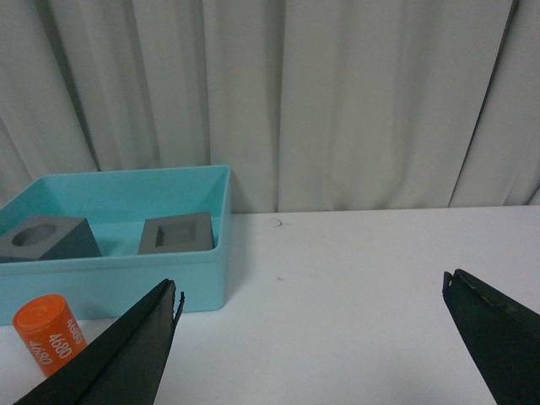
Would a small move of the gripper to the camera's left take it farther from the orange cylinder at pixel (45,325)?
no
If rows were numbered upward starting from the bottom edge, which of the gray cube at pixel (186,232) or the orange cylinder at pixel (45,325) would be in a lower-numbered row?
the orange cylinder
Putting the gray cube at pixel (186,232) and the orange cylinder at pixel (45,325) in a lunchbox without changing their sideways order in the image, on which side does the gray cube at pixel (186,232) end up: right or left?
right
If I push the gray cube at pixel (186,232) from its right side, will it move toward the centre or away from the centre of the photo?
away from the centre
